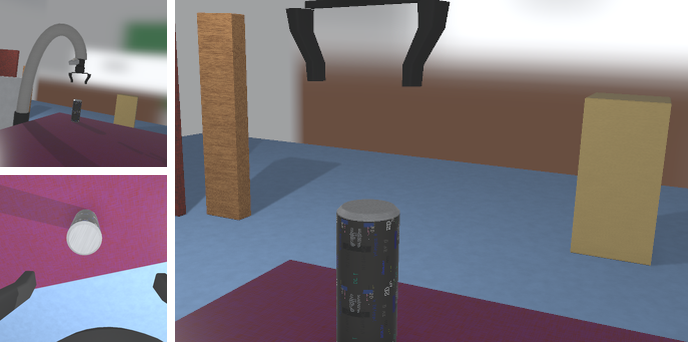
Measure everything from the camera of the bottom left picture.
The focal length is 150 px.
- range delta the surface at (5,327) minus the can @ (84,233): 1.42 m.
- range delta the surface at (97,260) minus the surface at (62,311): -1.12 m.
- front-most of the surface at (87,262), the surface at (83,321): The surface at (87,262).
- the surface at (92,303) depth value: 1.44 m.
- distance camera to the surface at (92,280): 1.32 m.
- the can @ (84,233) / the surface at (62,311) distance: 1.42 m.
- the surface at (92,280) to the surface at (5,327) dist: 1.14 m.
